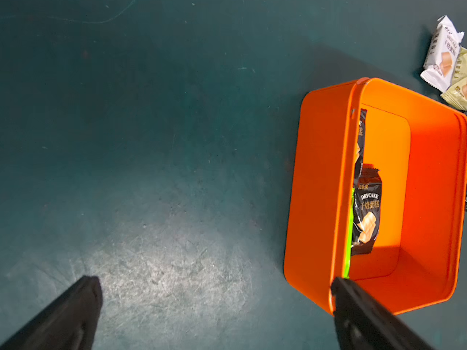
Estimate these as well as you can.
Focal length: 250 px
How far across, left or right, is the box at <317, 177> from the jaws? The side offset from the fingertips to the box at <317, 177> works out to 0.083 m to the right.
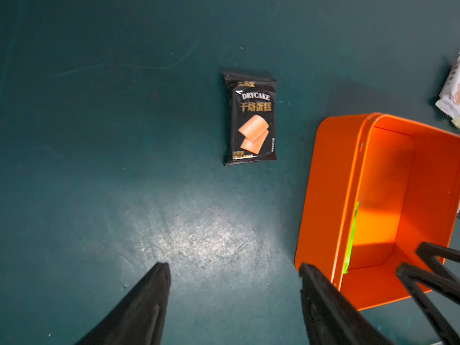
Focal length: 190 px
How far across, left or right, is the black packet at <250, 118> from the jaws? The side offset from the fingertips to the black packet at <250, 118> works out to 0.013 m to the right.
